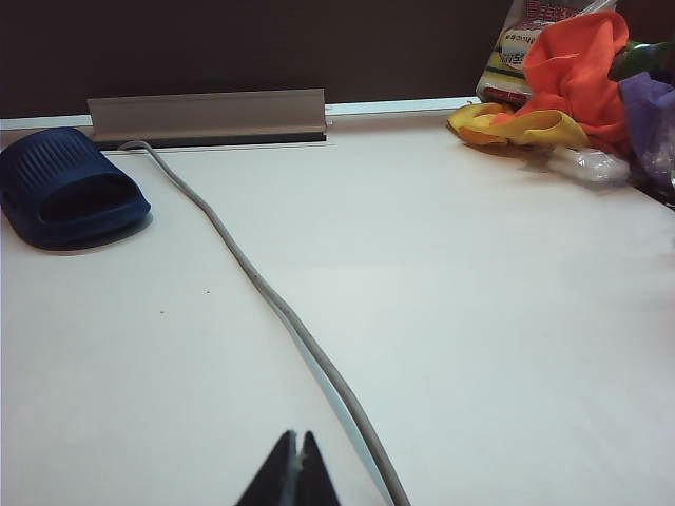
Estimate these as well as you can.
The point at (628,490) sits 23.1 centimeters from the camera.
The point at (587,452) sits 25.0 centimeters from the camera.
The point at (539,15) sits 68.6 centimeters from the camera.
